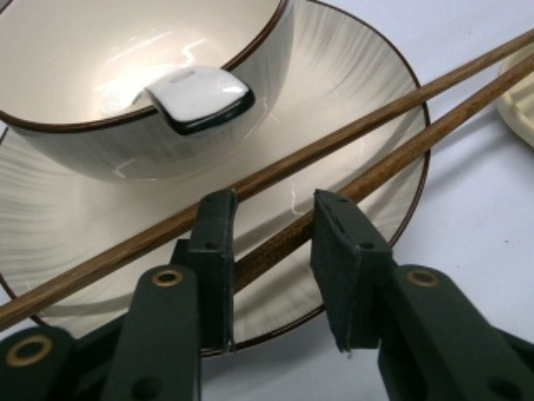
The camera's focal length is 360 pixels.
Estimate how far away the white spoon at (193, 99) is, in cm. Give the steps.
Actual span ≈ 1.6 cm
Endpoints: (163, 115), (235, 79)
Span in the image = √((235 - 163)² + (115 - 79)²) = 80 px
Depth = focal length · actual span / span in the image = 360 · 1.6 / 80 = 7.2 cm
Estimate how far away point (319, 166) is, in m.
0.16
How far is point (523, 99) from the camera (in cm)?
15.8
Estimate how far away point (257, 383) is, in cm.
12.4
